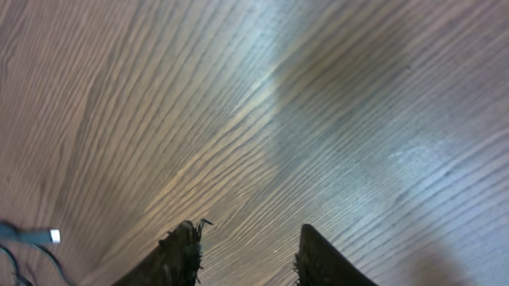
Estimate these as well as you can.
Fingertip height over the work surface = 14.9cm
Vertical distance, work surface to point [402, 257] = 0.0cm
